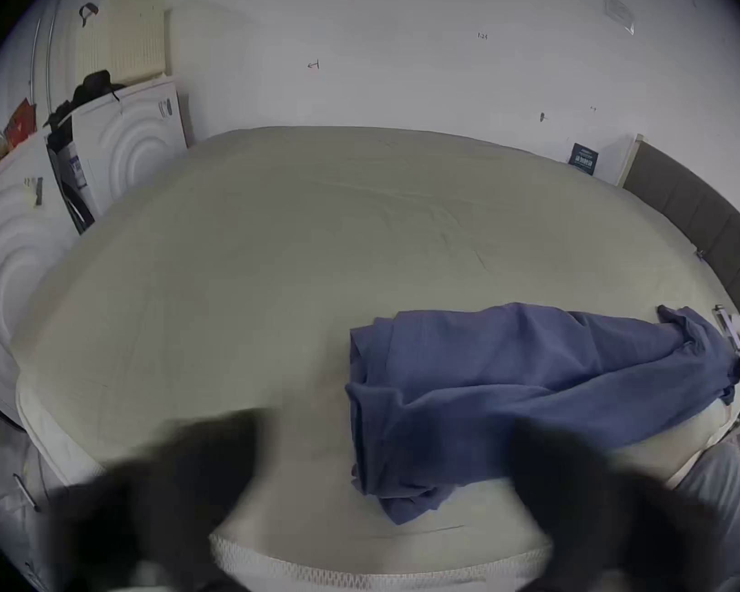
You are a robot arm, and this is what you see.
Which has more distance from the camera: the point at (406, 175) or the point at (256, 330)?
the point at (406, 175)
Which has more distance from the camera: the point at (332, 166) or the point at (233, 275)?
the point at (332, 166)
Which has more distance from the camera: the point at (241, 300) or the point at (157, 257)?
the point at (157, 257)
So how far away from us is the point at (400, 274) in this picture in cm?
roughly 26.1 centimetres
Q: distance between the point at (157, 257) and the point at (233, 275) in cm?
roughly 15.0 centimetres
